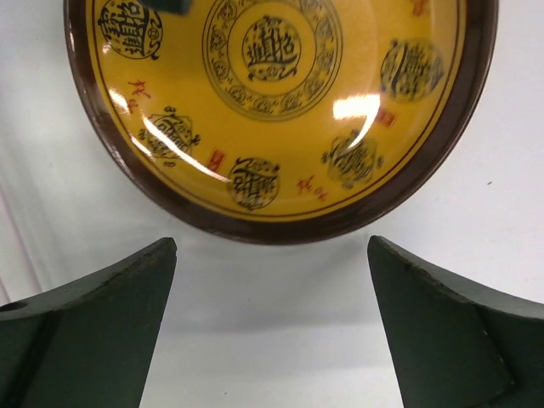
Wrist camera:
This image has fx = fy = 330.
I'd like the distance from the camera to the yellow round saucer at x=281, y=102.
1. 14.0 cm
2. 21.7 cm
1
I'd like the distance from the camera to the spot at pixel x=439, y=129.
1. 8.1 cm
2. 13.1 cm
2
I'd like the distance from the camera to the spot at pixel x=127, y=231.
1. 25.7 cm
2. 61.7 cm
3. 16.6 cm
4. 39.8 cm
3
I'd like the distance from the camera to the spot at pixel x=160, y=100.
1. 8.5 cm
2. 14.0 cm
2
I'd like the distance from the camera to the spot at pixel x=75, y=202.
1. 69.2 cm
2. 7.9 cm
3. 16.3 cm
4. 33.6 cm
3
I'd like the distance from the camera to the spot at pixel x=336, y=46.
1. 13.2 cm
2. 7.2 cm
1
